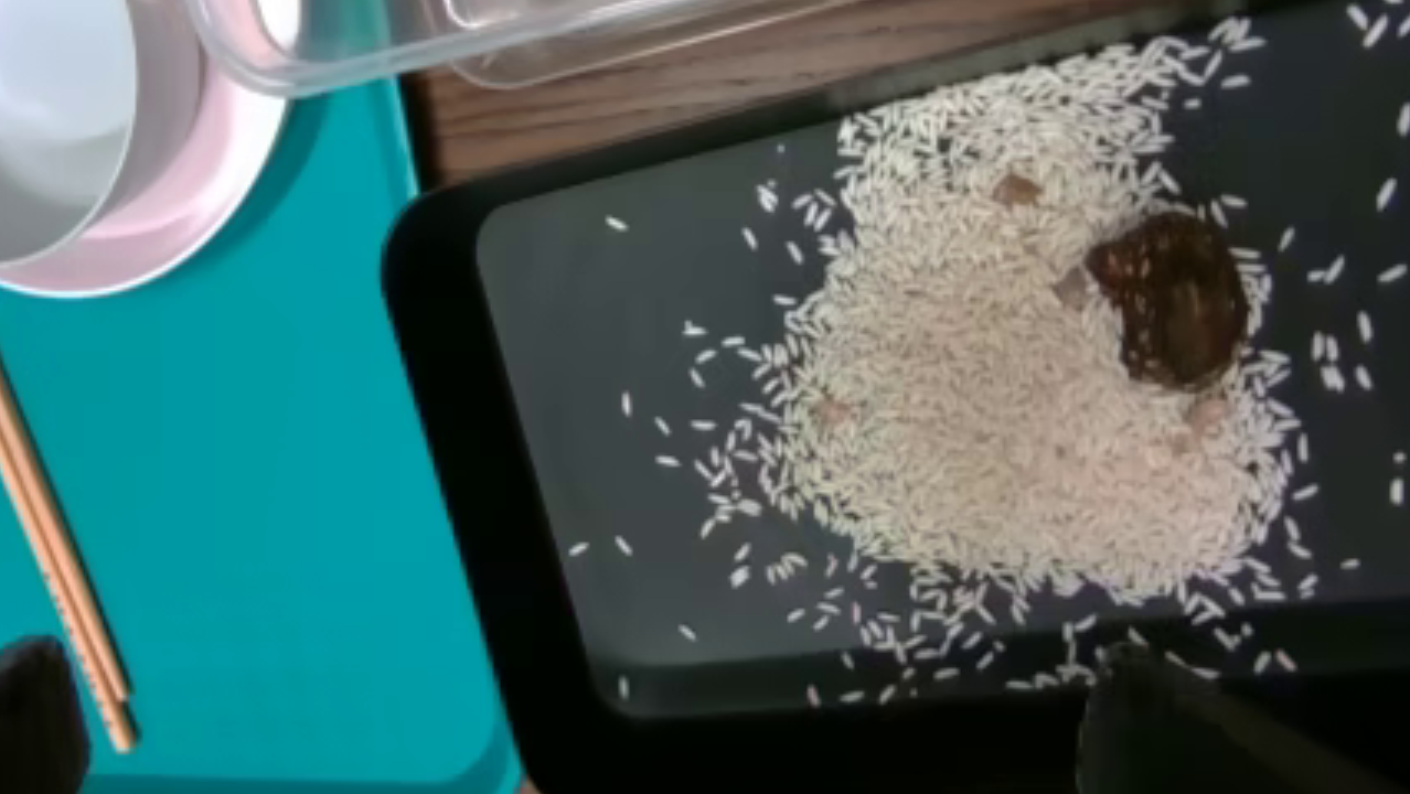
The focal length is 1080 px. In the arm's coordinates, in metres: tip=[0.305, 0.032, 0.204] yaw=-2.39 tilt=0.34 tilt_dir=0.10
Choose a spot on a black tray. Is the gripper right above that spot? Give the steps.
Black tray: pixel (537, 296)
Where the gripper would land: (794, 272)
Offset right in the picture ≈ -0.074 m
Offset up in the picture ≈ -0.012 m
Picture right, in the arm's axes = (cos(yaw), sin(yaw)) = (cos(-2.39), sin(-2.39)) = (-0.731, -0.683)
Picture up, in the arm's axes = (-sin(yaw), cos(yaw)) = (0.683, -0.731)
Move = offset right × picture right + offset up × picture up = -0.074 × (-0.731, -0.683) + (-0.012) × (0.683, -0.731) = (0.046, 0.059) m
New position = tip + move = (0.305, 0.032) + (0.046, 0.059) = (0.351, 0.091) m
Distance to move = √(0.046² + 0.059²) = 0.075 m
Lined up (within 0.02 m)? 0.075 ≥ 0.02, so no
